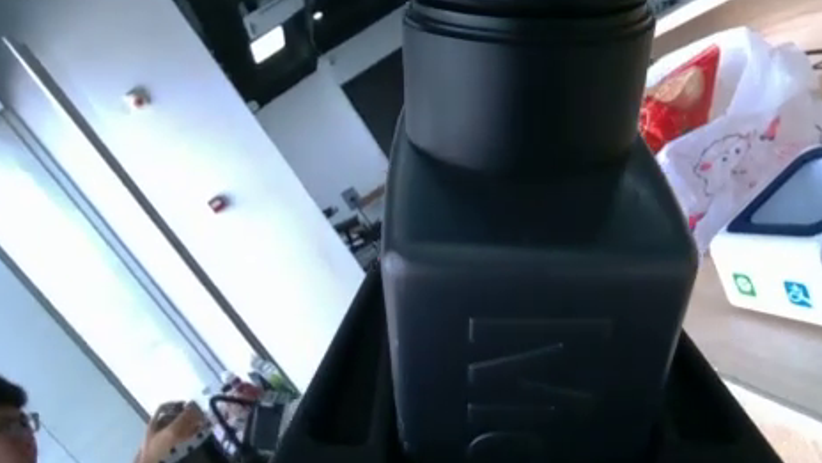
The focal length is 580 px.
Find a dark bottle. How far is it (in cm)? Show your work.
Location: (542, 258)
Edge pixels: (385, 230), (686, 230)
Apparent size = 686 − 385 = 301 px
Real size ≈ 3.4 cm
Distance from the camera = focal length × real size / apparent size = 580 × 3.4 / 301 = 6.6 cm
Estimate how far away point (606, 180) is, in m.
0.07
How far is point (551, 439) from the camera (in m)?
0.08
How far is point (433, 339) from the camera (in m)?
0.07
